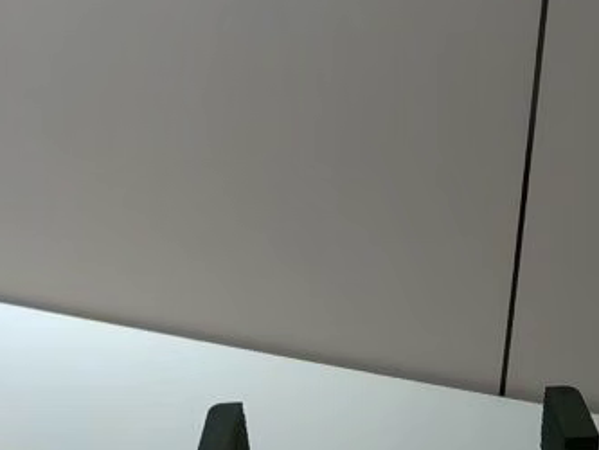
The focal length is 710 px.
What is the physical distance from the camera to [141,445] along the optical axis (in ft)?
1.721

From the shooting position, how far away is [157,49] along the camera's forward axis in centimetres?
57.6

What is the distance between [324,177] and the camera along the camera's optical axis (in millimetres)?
558

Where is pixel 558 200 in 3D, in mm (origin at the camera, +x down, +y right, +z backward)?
(-17, 184, -488)

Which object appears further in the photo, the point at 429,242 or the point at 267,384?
the point at 267,384

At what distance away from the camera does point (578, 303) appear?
509mm

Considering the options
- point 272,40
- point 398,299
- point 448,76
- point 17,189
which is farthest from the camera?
point 17,189

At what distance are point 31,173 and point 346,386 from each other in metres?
0.346

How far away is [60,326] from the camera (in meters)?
0.676

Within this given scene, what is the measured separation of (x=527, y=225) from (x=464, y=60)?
0.420 ft

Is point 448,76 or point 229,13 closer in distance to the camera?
point 448,76

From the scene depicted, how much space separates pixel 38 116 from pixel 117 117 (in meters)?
0.080

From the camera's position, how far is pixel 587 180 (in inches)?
18.69

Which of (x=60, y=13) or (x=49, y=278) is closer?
(x=60, y=13)

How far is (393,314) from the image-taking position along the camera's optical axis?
22.74 inches

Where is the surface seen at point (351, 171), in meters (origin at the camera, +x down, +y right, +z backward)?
(-0.041, 0.041, -0.546)

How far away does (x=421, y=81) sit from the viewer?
499mm

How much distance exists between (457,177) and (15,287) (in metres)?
0.462

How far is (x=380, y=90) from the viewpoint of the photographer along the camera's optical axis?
51.4 centimetres

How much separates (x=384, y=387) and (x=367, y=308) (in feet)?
0.216

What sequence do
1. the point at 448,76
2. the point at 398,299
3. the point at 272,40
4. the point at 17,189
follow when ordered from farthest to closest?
1. the point at 17,189
2. the point at 398,299
3. the point at 272,40
4. the point at 448,76

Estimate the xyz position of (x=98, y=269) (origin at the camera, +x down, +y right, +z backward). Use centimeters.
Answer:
(4.2, -18.7, -68.7)

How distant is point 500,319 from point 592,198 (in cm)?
12.1
